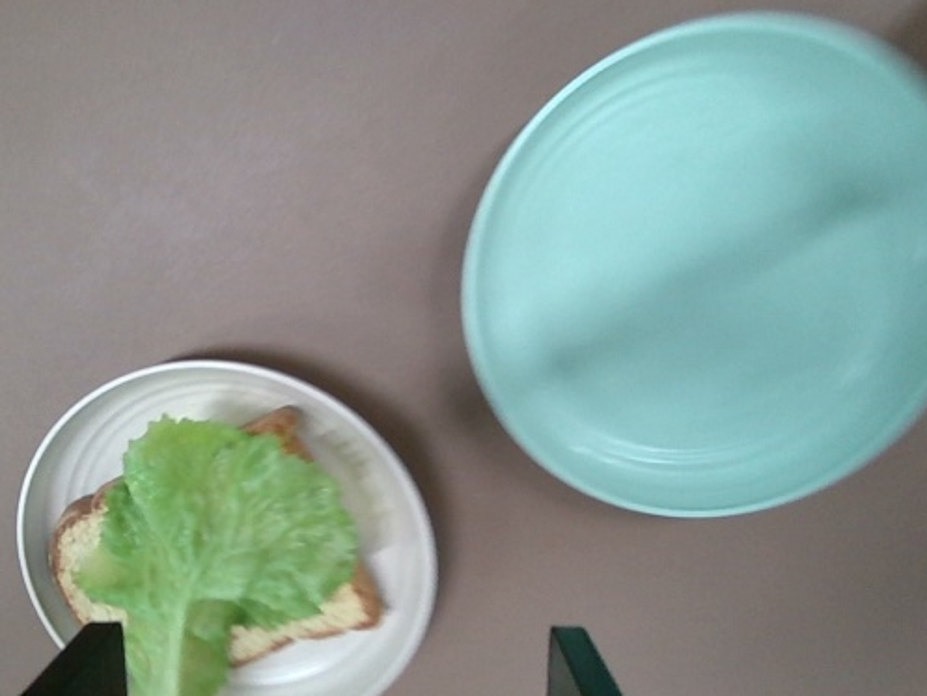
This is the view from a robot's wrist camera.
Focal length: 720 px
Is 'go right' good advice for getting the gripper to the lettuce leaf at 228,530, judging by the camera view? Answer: no
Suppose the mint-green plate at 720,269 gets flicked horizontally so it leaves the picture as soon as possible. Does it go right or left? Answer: right
